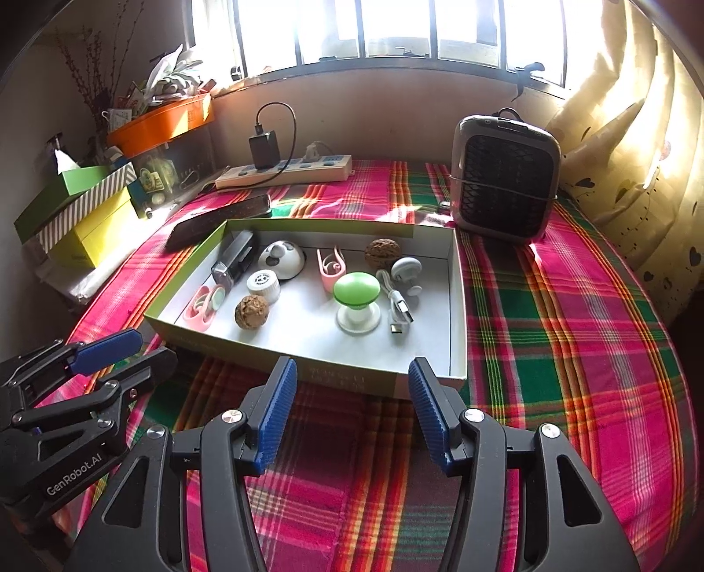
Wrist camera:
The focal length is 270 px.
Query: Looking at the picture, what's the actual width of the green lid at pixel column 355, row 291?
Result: 3.0 cm
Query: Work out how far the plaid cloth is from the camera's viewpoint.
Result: Close to 16.3 cm.
